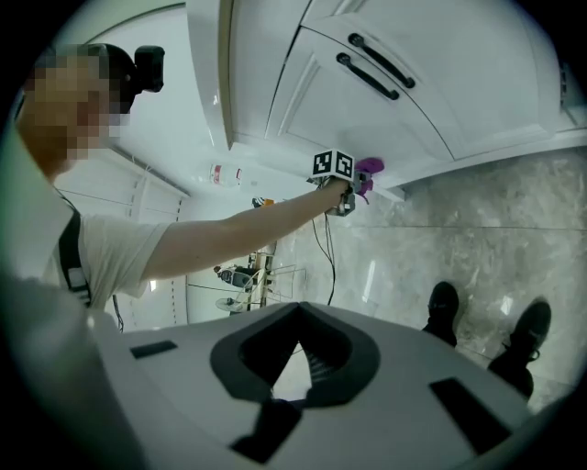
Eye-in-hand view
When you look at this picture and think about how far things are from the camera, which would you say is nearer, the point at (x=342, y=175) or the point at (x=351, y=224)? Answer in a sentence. In the depth comparison of the point at (x=342, y=175) and the point at (x=351, y=224), the closer one is the point at (x=342, y=175).
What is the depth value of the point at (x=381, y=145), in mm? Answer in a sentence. The point at (x=381, y=145) lies at roughly 286 mm from the camera.
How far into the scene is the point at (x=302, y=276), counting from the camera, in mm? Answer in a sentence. The camera sees the point at (x=302, y=276) at a depth of 1577 mm.
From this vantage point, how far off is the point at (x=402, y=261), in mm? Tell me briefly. The point at (x=402, y=261) is at a depth of 535 mm.
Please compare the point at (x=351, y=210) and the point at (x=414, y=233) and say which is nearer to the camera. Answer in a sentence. Of the point at (x=351, y=210) and the point at (x=414, y=233), the shallower in depth is the point at (x=351, y=210).
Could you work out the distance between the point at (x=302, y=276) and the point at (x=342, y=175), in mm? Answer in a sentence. In the real scene, the point at (x=302, y=276) and the point at (x=342, y=175) are separated by 1434 mm, point to point.
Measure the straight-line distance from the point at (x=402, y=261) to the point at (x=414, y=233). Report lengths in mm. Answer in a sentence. The vector from the point at (x=402, y=261) to the point at (x=414, y=233) has a length of 134 mm.
